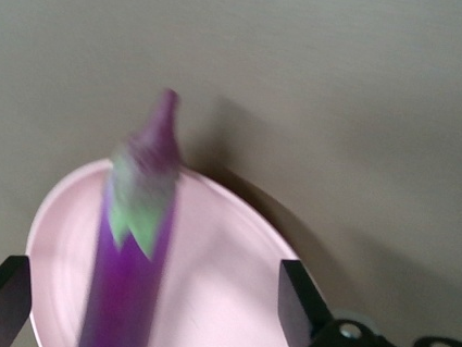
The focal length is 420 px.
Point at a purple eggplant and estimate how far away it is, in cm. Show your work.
Position in the image: (138, 206)
Endpoints: (99, 231), (168, 243)
Size in pixels = sqrt((168 - 99)^2 + (243 - 231)^2) = 70 px
Actual size ≈ 3.2 cm
Depth = focal length * actual size / size in pixels = 420 * 3.2 / 70 = 19.2 cm
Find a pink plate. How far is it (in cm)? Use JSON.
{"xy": [215, 331], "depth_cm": 23.5}
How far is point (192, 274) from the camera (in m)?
0.238
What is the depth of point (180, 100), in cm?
23.1
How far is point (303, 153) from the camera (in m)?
0.204
